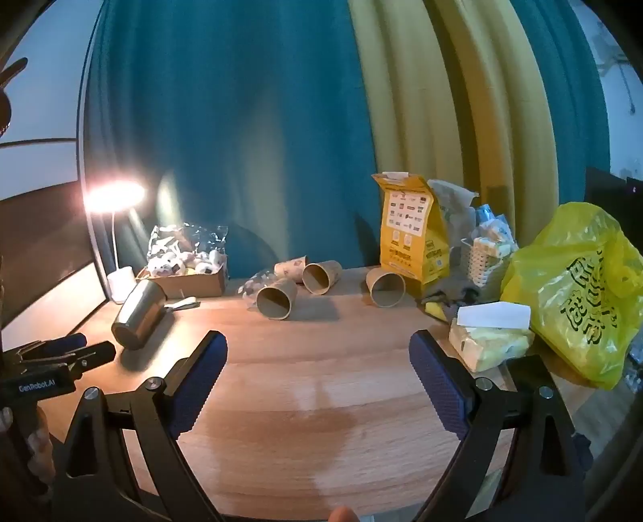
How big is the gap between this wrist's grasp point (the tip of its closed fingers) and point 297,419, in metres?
0.20

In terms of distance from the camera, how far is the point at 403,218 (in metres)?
0.49

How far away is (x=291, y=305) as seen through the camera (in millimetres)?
474

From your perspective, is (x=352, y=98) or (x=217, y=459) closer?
(x=217, y=459)

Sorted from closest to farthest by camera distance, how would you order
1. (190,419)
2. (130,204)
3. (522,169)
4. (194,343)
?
(190,419) < (194,343) < (522,169) < (130,204)

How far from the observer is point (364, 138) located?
578mm

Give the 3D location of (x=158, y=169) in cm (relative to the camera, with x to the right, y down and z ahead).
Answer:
(-43.5, -25.5, 53.3)

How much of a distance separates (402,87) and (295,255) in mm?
545

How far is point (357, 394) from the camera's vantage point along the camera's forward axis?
0.29m

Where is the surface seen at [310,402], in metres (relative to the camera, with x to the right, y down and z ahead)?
(-0.010, 0.180, 0.284)

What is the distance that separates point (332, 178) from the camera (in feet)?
2.00

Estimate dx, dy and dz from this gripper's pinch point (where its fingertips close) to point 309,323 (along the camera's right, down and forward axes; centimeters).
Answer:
(-1.9, 7.6, 33.1)

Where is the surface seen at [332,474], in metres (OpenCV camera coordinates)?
(0.014, 0.217, 0.185)

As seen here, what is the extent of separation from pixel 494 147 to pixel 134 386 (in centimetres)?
92.0

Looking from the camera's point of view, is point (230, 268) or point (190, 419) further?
point (230, 268)

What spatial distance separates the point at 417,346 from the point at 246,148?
1.986 feet

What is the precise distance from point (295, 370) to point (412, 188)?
1.255 feet

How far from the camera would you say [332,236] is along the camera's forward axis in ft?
2.19

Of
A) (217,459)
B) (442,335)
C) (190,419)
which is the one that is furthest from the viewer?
(442,335)

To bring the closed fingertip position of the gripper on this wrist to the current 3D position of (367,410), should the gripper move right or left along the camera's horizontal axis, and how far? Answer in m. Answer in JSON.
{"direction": "right", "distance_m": 0.059}

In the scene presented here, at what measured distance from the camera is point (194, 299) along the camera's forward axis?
53.9 cm

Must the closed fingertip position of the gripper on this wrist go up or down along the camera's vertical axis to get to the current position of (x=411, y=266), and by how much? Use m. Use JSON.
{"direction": "up", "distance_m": 0.031}

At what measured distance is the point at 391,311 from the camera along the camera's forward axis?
46.8cm

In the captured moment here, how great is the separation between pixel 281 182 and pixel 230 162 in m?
0.15

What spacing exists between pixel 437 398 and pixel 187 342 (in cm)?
44.9

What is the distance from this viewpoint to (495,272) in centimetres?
39.4

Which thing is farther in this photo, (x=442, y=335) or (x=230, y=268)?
(x=230, y=268)
